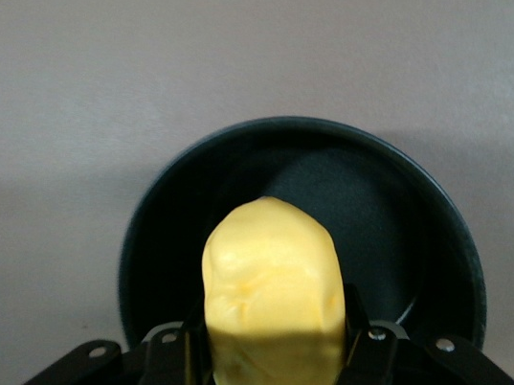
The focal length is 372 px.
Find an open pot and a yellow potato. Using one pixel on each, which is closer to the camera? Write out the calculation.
Open pot: pixel (399, 212), depth ≈ 22.8 cm
Yellow potato: pixel (275, 294), depth ≈ 12.4 cm
Comparison: 12.4 < 22.8
Closer: yellow potato
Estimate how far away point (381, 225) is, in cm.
23.2
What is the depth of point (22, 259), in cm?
28.1
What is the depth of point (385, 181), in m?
0.227
